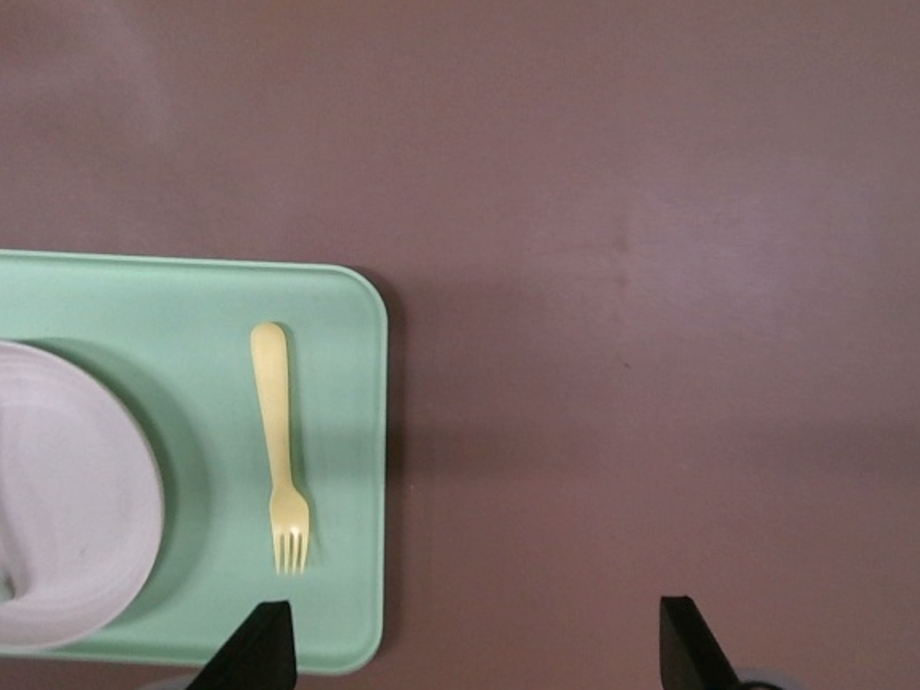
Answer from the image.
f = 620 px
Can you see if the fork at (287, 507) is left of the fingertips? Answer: Yes
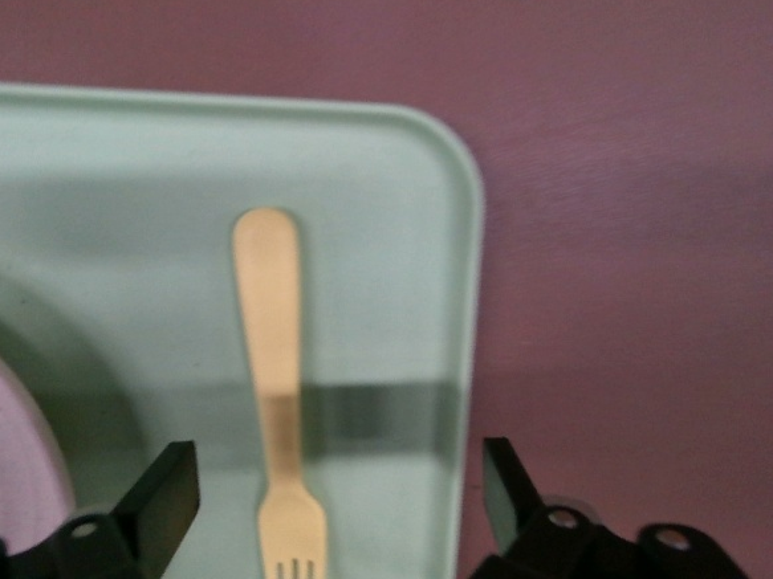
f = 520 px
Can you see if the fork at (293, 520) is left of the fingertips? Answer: Yes
